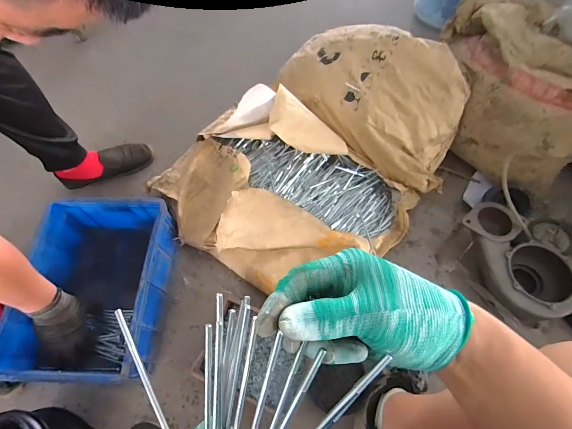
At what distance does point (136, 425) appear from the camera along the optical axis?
66.0 cm

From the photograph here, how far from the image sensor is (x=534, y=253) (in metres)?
0.75

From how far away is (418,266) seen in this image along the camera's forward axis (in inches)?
32.09

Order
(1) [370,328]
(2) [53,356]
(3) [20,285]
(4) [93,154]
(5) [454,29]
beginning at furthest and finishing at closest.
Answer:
(5) [454,29] > (4) [93,154] > (2) [53,356] > (3) [20,285] > (1) [370,328]

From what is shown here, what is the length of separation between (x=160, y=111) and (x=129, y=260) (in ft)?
2.12

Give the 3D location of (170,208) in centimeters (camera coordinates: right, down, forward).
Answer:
(-32.0, -1.8, 86.5)

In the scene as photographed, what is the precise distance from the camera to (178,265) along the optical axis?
0.83 m

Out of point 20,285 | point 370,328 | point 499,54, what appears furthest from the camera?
point 499,54

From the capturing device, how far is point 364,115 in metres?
0.81

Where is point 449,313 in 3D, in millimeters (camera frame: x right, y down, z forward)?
(114, 69, 215)

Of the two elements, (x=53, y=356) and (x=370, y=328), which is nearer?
(x=370, y=328)

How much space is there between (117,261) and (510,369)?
0.90m

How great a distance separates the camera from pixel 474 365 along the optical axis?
0.729ft

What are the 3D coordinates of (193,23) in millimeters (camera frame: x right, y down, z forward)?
(-354, -729, 1187)

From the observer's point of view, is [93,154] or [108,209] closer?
[108,209]

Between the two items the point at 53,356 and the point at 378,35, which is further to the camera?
the point at 378,35

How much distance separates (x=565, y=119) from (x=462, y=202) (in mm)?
293

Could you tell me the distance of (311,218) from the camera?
75.1cm

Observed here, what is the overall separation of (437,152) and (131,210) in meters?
0.82

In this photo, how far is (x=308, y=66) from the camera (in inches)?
35.19

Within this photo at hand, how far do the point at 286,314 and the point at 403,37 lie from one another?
0.84 m

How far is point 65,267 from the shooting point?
784 mm

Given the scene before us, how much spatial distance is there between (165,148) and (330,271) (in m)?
1.16
